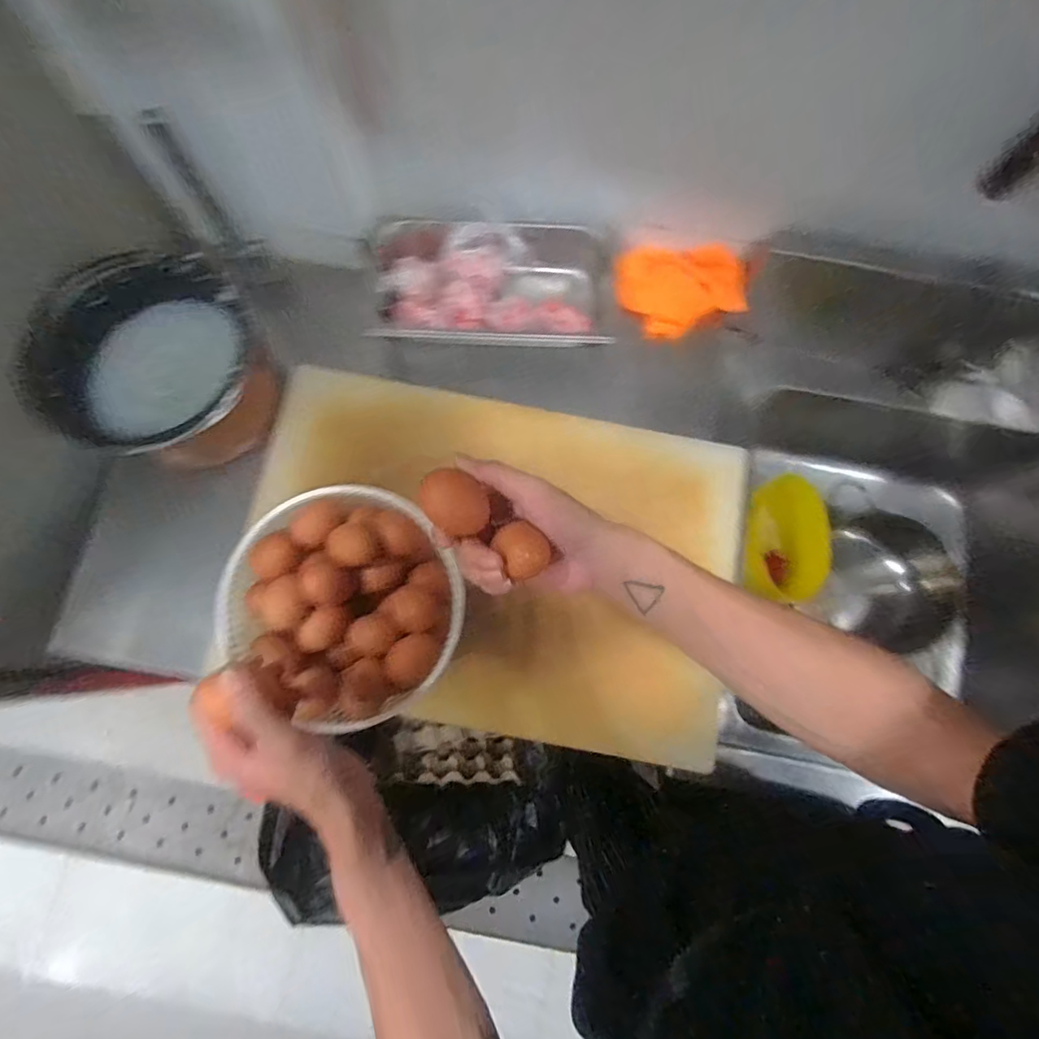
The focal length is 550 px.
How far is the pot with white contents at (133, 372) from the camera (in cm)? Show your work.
Edges: (14, 372), (282, 372)
True span ≈ 31.7 cm
Span in pixels = 282 - 14 = 268 px
Depth = focal length · true span / span in pixels = 550 · 31.7 / 268 = 65.1 cm
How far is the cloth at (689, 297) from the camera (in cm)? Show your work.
Edges: (614, 291), (747, 291)
True span ≈ 18.0 cm
Span in pixels = 747 - 614 = 133 px
Depth = focal length · true span / span in pixels = 550 · 18.0 / 133 = 74.4 cm
